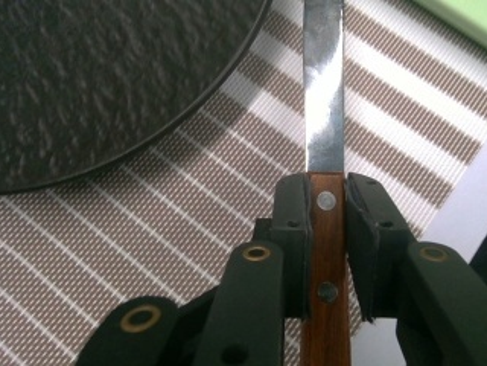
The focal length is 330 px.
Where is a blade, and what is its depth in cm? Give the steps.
Location: (329, 109)
Edges: (305, 86), (343, 86)
Span in the image = 343 − 305 = 38 px
Real span ≈ 1.2 cm
Depth = focal length × real span ÷ span in the image = 330 × 1.2 ÷ 38 = 10.4 cm
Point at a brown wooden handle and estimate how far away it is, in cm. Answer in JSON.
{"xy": [324, 327], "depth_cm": 8.7}
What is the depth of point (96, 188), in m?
0.133
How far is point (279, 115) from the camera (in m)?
0.140
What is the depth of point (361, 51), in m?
0.146
